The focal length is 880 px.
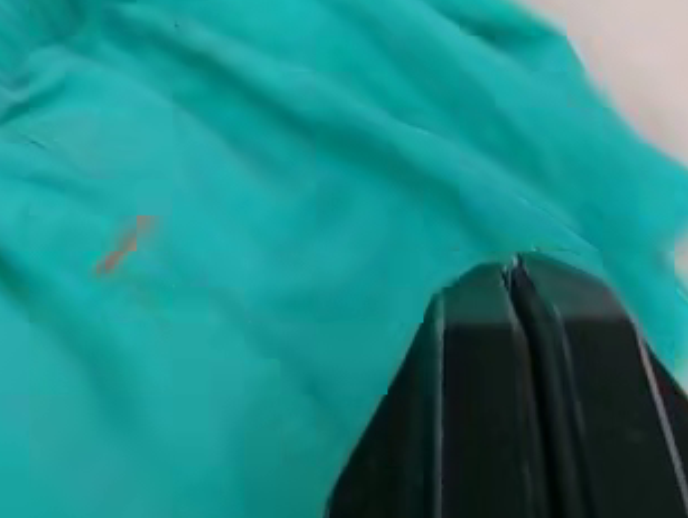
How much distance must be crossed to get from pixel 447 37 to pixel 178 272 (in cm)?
5.9

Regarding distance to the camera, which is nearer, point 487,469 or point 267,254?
point 487,469

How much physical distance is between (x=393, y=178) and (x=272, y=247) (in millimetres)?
23

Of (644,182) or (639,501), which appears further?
(644,182)

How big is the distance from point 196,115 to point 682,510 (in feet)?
0.412

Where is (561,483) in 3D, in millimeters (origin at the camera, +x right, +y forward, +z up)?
(15, 60, -16)

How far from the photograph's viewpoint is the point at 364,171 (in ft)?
0.488

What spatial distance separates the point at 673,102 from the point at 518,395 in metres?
0.111

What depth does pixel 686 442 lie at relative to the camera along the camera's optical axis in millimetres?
64

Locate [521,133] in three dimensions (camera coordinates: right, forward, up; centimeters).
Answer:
(2.9, 13.9, 2.0)

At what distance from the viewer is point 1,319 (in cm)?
15.0

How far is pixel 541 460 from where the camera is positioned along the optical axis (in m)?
0.062

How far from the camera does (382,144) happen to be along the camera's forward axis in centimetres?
14.6

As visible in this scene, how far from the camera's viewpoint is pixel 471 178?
0.449 ft

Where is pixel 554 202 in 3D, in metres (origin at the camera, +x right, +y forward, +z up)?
(0.033, 0.136, 0.009)

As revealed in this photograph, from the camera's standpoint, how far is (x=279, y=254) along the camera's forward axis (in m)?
0.145

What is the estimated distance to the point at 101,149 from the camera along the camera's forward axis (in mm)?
165

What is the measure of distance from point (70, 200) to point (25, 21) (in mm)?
48

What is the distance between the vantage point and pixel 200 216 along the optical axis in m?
0.152
